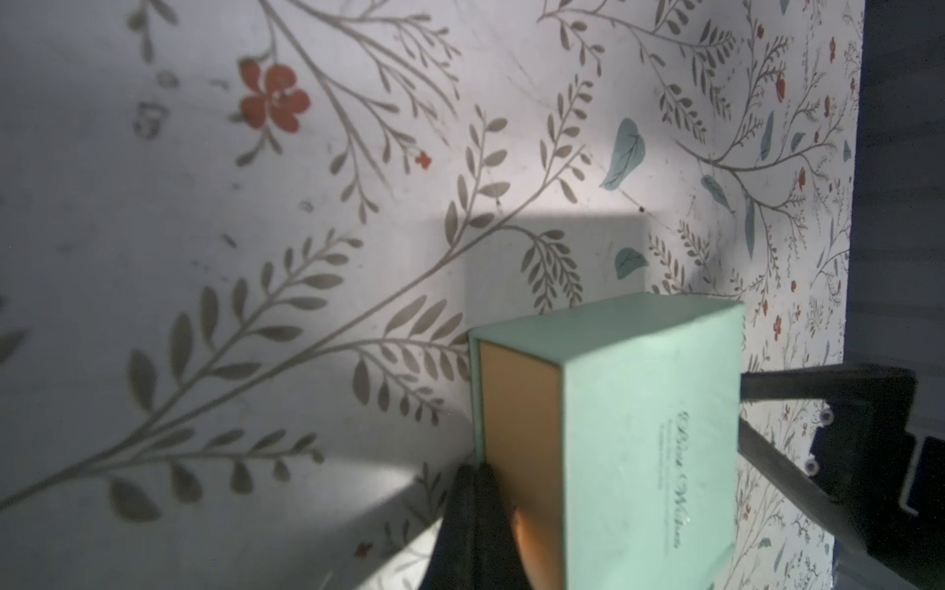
| the mint-green cardboard box at (645, 353) lateral offset from jaws (mm; count right as positive) | 43 |
| the mint-green cardboard box at (645, 353) approach depth from the gripper tips (mm) | 5 |
| TCP vertical move in camera frame for the mint-green cardboard box at (645, 353) | up |
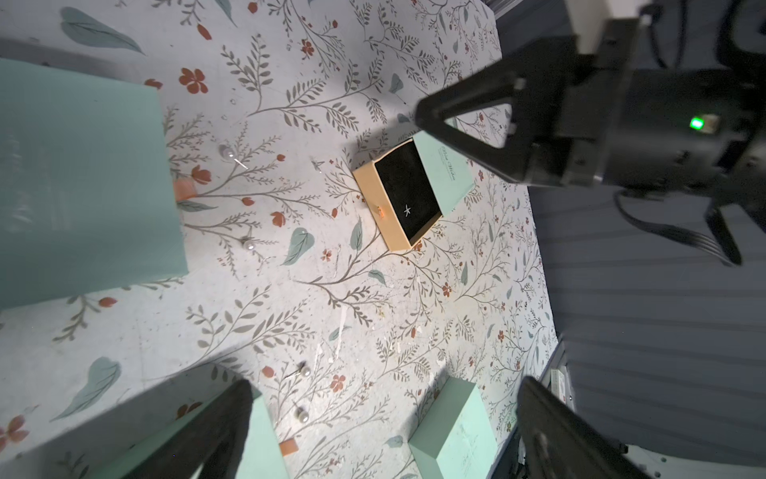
| the mint-green cardboard box at (453, 446) lateral offset from jaws (mm; use signs: + is right) | 72 |
| the mint-green cardboard box at (453, 446) approach depth from the gripper tips (mm) | 91 |
| TCP vertical move in camera frame for the mint-green cardboard box at (453, 446) | down |
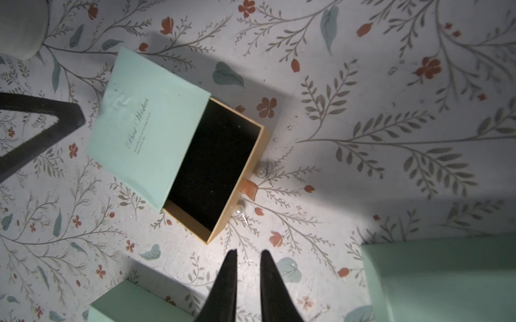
| the mint-green cardboard drawer-style jewelry box at (180, 146) lateral offset from jaws (mm; count right as positive) | -52 |
| the mint-green cardboard drawer-style jewelry box at (180, 146) approach depth from the gripper tips (mm) | 58 |
| TCP vertical move in camera frame for the mint-green cardboard drawer-style jewelry box at (180, 146) | up |
